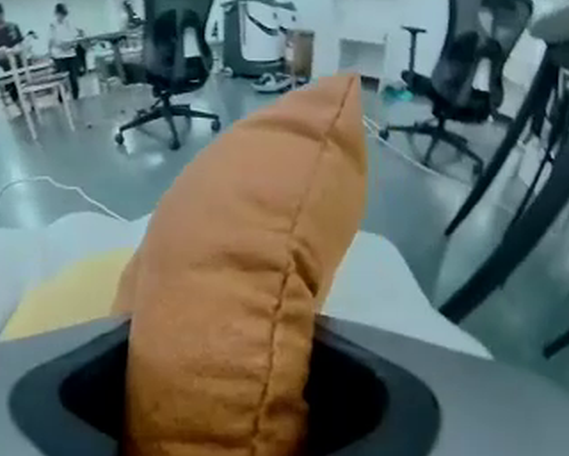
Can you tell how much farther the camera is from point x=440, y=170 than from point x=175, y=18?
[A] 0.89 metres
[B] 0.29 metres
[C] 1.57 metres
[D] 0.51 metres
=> D
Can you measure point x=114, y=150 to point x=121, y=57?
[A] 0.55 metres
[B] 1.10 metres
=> A
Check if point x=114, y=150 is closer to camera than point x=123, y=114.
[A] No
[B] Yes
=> B
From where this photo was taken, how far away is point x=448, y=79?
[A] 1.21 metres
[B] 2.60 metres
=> A
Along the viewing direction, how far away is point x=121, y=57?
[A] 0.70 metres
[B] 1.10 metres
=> B
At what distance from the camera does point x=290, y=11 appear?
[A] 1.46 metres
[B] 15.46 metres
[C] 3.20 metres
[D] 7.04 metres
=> C
